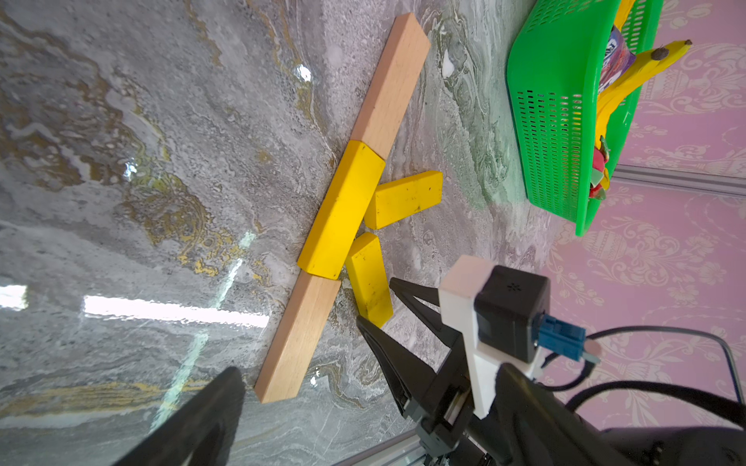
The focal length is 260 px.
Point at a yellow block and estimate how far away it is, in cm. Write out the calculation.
Position in the image: (342, 210)
Edge pixels: (315, 274), (369, 147)
Apparent size = √((369 − 315)² + (274 − 147)²) = 138 px
Real size ≈ 9.0 cm
Distance = focal length × real size / apparent size = 260 × 9.0 / 138 = 17.0 cm
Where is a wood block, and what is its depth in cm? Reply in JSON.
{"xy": [393, 80], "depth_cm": 18.1}
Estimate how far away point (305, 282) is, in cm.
18.0
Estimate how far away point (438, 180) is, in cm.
25.2
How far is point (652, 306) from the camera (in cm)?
66.7
